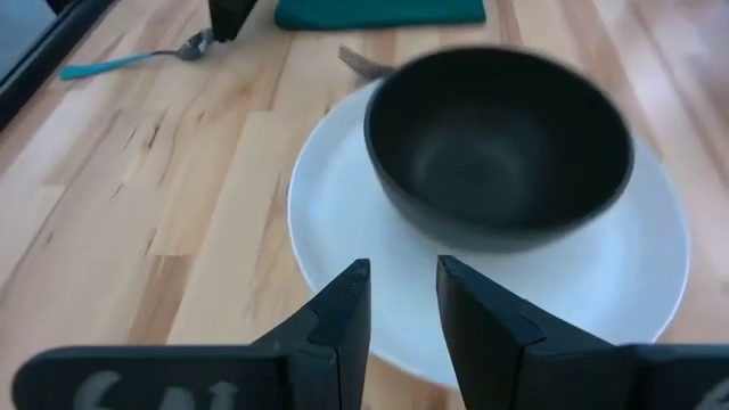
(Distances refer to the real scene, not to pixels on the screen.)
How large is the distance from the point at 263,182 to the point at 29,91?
27.7cm

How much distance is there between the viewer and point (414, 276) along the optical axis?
0.245m

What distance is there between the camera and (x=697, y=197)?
27.2 centimetres

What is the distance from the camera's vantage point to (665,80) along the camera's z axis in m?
0.344

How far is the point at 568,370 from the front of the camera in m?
0.047

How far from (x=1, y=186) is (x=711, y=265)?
1.767 ft

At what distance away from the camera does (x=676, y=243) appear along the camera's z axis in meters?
0.230

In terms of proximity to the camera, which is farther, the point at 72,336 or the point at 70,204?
the point at 70,204

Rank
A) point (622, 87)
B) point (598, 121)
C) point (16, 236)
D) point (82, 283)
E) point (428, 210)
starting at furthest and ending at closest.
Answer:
point (622, 87) → point (16, 236) → point (82, 283) → point (598, 121) → point (428, 210)

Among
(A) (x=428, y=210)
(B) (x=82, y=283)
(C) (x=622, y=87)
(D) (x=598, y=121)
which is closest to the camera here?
(A) (x=428, y=210)

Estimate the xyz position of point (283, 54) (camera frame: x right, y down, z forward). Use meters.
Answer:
(-0.090, -0.163, 0.387)

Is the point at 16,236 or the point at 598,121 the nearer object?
the point at 598,121

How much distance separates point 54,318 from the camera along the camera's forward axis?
24.1 cm

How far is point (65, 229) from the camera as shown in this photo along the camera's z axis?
278 millimetres

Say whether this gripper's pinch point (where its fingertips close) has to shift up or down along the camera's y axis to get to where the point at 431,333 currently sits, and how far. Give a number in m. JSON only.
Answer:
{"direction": "down", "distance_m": 0.057}

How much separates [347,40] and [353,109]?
0.131m

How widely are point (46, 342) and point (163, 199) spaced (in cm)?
11.7

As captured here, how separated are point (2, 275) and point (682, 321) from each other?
1.491 feet

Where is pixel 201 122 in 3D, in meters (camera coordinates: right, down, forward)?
(-0.153, -0.079, 0.336)

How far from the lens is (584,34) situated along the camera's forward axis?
1.268 feet

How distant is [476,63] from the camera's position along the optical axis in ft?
0.837

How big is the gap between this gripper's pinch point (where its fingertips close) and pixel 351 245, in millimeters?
150

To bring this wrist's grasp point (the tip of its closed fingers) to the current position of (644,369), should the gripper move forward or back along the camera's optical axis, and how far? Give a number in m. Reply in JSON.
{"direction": "back", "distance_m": 0.074}

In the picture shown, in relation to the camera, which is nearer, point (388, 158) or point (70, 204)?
point (388, 158)

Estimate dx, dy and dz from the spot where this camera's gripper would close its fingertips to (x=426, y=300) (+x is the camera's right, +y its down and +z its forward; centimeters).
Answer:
(2.7, 3.9, 12.7)

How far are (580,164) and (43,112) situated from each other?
0.465 metres

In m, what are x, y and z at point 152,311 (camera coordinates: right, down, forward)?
(-0.142, 0.068, 0.241)
